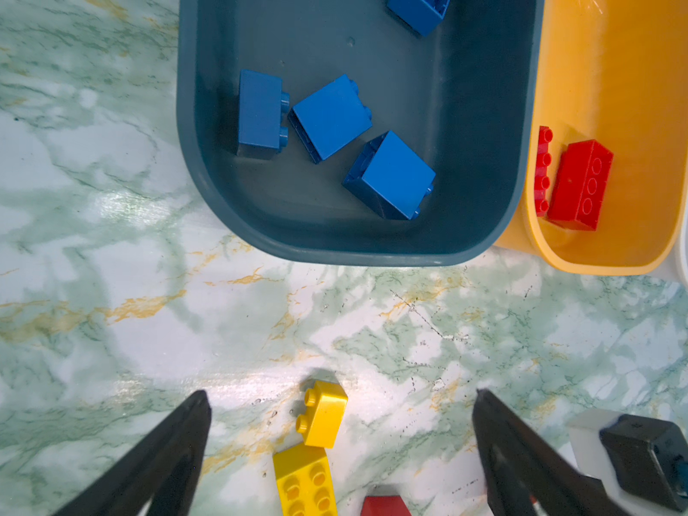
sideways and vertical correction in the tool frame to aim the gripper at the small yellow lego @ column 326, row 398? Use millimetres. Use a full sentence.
The alignment correction needed for the small yellow lego @ column 326, row 398 in the gripper's own frame is 6 mm left and 76 mm down.

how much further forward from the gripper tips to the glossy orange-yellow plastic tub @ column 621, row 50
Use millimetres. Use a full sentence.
The remaining forward travel before the fingers are even with the glossy orange-yellow plastic tub @ column 621, row 50 is 227 mm.

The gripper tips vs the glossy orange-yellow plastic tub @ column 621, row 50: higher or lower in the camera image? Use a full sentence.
In the camera image, the gripper tips appear lower than the glossy orange-yellow plastic tub @ column 621, row 50.

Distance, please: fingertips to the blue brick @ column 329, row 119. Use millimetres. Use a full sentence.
The blue brick @ column 329, row 119 lies roughly 138 mm from the fingertips.

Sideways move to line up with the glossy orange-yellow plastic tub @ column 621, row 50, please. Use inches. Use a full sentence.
The left/right displacement of the glossy orange-yellow plastic tub @ column 621, row 50 relative to the tool tip is 9.8 in right.

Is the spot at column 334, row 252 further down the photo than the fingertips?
No.

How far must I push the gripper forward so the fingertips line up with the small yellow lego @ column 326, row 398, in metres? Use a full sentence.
Only counting the approach direction, the small yellow lego @ column 326, row 398 is forward of the fingertip plane by 0.059 m.

